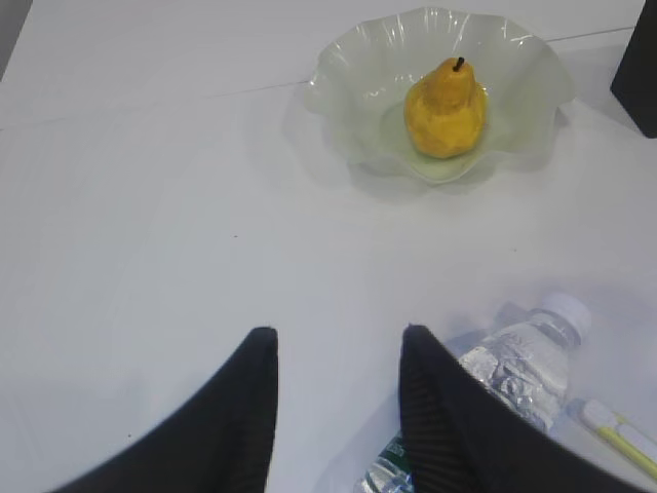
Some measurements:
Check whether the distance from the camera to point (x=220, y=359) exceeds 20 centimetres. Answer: yes
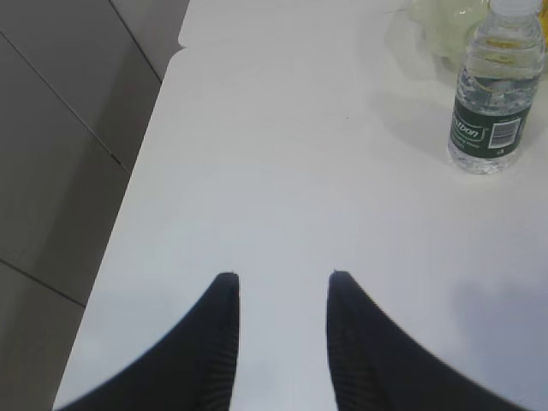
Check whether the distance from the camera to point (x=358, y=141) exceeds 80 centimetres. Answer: no
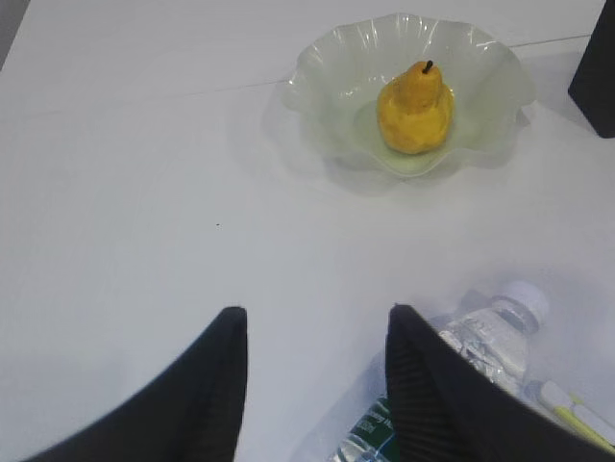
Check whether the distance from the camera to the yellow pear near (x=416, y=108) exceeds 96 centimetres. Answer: no
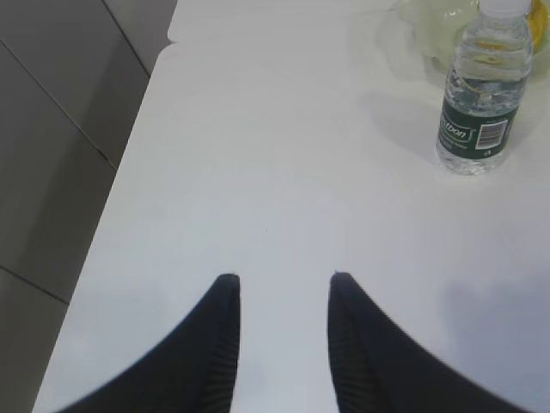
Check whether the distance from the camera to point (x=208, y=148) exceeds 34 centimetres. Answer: yes
